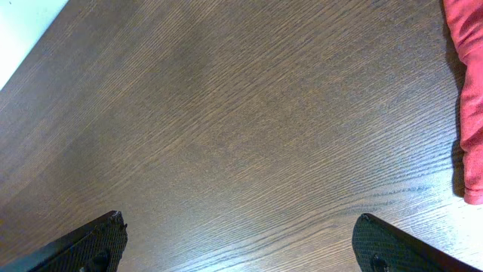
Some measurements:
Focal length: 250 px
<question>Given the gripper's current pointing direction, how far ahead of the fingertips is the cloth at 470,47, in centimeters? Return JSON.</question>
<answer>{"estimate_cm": 13.9}</answer>
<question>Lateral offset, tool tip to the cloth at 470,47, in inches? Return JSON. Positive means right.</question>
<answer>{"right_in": 7.4}</answer>
